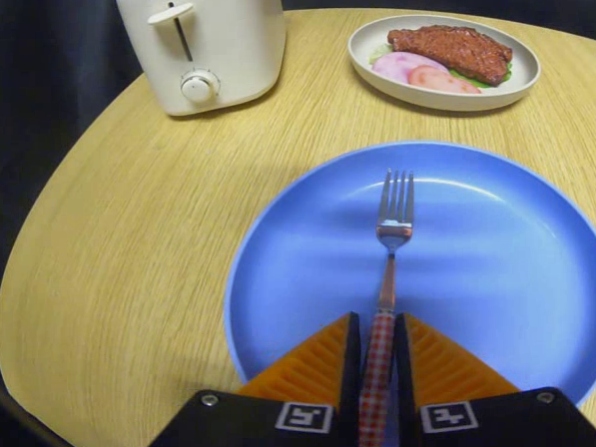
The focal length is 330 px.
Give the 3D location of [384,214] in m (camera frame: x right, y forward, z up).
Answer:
(0.051, 0.190, 0.006)

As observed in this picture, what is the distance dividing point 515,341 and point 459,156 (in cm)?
13.4

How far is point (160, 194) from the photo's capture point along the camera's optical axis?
0.25 meters

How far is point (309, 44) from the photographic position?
36.3 centimetres

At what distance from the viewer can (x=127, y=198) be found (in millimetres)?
259

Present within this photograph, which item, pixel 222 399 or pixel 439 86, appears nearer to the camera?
pixel 222 399

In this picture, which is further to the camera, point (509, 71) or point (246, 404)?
point (509, 71)

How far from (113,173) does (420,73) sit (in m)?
0.31

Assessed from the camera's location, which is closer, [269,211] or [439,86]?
[269,211]

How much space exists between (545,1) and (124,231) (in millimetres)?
739

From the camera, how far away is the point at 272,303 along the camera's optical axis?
0.558 ft

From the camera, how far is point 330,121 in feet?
0.86

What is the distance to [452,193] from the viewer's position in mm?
188

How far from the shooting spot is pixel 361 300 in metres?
0.17

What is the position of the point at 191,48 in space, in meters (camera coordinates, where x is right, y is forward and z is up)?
(-0.099, 0.225, 0.158)

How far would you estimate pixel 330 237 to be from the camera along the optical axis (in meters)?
0.19

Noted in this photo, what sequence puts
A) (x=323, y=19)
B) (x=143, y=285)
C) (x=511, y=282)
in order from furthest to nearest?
(x=323, y=19) → (x=143, y=285) → (x=511, y=282)

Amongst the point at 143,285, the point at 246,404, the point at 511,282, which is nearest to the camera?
the point at 246,404

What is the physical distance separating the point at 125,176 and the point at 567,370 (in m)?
0.36

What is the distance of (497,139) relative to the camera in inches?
8.53

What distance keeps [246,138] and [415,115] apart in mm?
147

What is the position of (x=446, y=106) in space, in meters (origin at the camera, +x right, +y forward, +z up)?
(0.118, 0.229, 0.109)

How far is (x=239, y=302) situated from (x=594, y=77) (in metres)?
0.47
